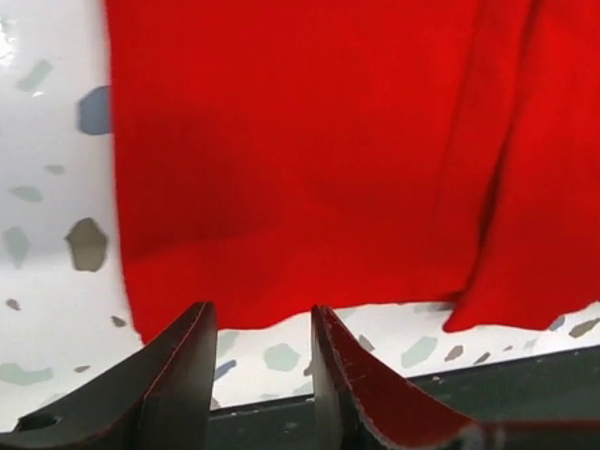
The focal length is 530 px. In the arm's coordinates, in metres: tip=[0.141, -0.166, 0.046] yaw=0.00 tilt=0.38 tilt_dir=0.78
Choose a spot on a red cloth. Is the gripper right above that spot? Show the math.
Red cloth: at (388, 99)
Spot straight below the gripper: (234, 238)
Offset right in the image ≈ 0.052 m
Offset up in the image ≈ 0.044 m
Image right, in the arm's axes = (cos(yaw), sin(yaw)) = (cos(0.00), sin(0.00)) = (1.000, 0.000)
Image up, in the arm's axes = (-sin(yaw), cos(yaw)) = (0.000, 1.000)
Move = offset right × image right + offset up × image up = 0.052 × (1.000, 0.000) + 0.044 × (0.000, 1.000) = (0.052, 0.044) m
Goal = tip + move = (0.141, -0.166) + (0.052, 0.044) = (0.193, -0.122) m
Length of the move = √(0.052² + 0.044²) = 0.068 m
Lined up (within 0.02 m)? 0.068 ≥ 0.02, so no
